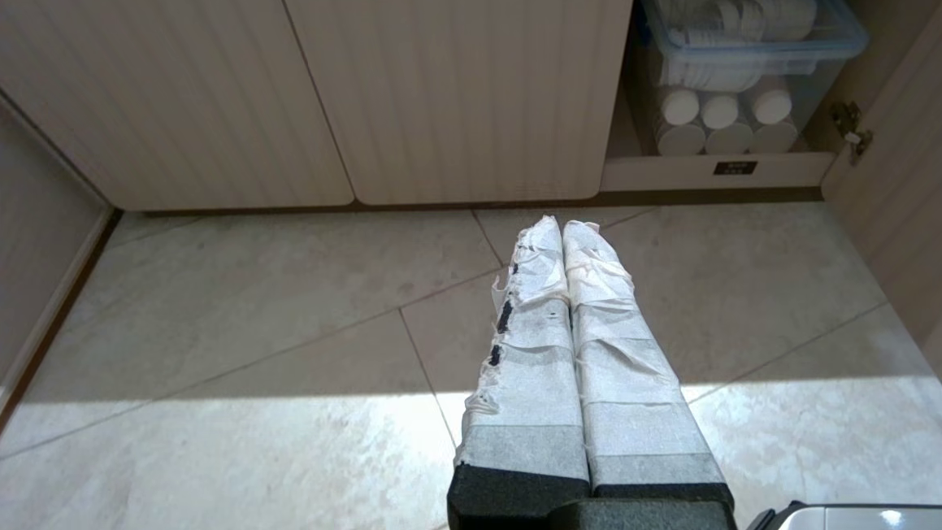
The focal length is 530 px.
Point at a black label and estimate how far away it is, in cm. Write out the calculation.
Position in the image: (731, 168)
Endpoints: (715, 168), (754, 167)
Apparent span = sqrt((754 - 715)**2 + (168 - 167)**2) = 39 px
Physical span ~ 6.6 cm
Distance = focal length * physical span / apparent span = 530 * 6.6 / 39 = 89.7 cm
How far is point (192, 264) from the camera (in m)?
0.900
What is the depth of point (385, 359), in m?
0.799
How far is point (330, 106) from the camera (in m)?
0.737
